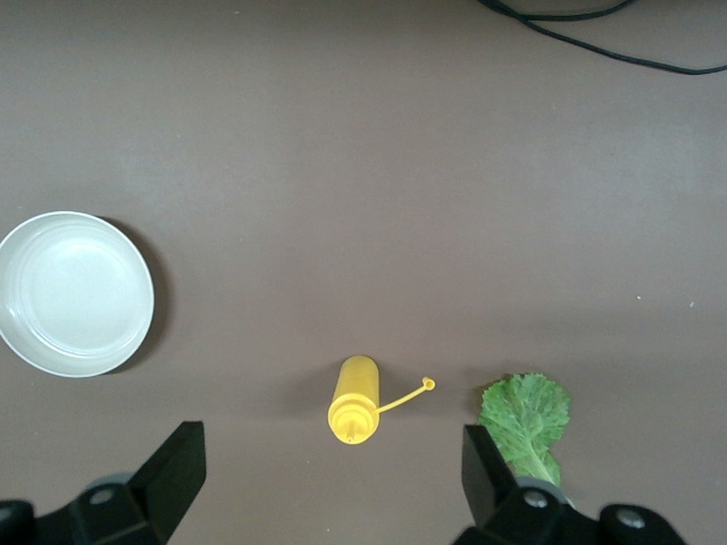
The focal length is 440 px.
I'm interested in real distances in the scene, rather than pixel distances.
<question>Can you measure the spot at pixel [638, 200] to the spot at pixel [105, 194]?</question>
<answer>639 mm</answer>
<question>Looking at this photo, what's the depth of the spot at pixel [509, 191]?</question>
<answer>517 mm</answer>
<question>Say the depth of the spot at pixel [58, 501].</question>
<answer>569 mm</answer>
